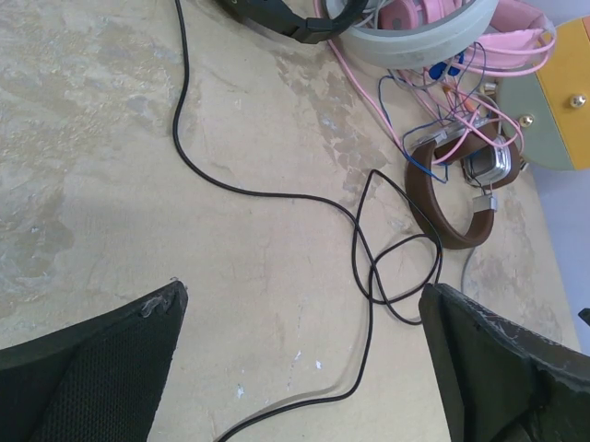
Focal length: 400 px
Query: What is the Euclidean distance from the gripper fingertips to the black headphones in centimeters? Tell me briefly.
Result: 28.0 cm from the fingertips.
